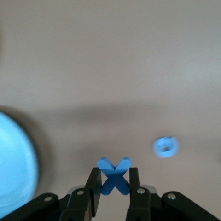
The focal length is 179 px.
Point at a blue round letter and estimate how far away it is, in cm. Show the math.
Location: (166, 147)
Opposite edges: (152, 147), (179, 147)
Size in pixels = 179 - 152 = 27 px
Physical size ~ 4.2 cm
Distance from the camera = focal length * physical size / size in pixels = 179 * 4.2 / 27 = 27.8 cm
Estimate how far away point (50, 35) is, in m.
0.278
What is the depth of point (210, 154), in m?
0.275
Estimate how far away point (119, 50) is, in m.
0.270
